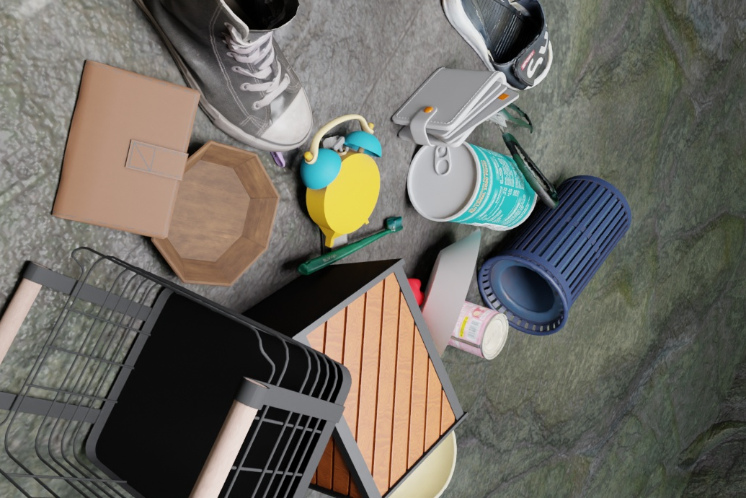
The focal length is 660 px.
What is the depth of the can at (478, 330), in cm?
91.9
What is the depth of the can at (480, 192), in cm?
82.0
